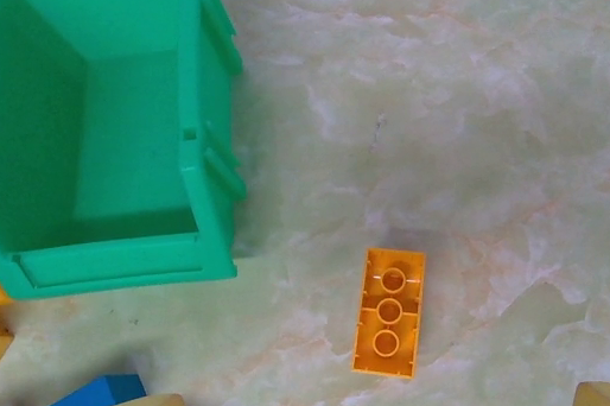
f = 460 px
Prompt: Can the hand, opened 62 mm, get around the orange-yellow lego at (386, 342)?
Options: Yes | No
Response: Yes

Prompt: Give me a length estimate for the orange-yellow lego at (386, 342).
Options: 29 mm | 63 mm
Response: 63 mm

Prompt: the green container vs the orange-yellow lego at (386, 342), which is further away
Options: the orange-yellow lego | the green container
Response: the green container

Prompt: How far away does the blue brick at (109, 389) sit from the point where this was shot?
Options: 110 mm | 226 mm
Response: 226 mm

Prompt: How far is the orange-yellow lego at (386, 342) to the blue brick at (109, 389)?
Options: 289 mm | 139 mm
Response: 139 mm

